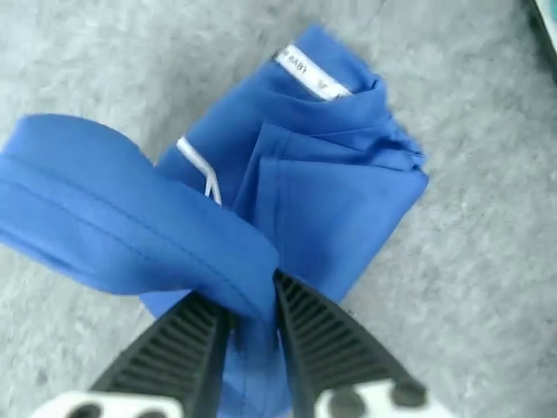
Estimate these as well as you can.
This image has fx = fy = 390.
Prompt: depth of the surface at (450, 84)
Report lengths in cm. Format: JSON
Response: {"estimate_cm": 23.1}

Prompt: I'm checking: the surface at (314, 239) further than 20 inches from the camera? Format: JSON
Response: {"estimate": false}

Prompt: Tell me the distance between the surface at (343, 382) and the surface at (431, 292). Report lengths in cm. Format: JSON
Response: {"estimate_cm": 16.6}

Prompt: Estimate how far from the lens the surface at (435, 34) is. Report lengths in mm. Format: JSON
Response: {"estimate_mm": 231}

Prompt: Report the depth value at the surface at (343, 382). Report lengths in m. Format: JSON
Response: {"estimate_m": 0.083}

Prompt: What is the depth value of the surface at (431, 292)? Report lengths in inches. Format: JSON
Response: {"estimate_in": 9.0}

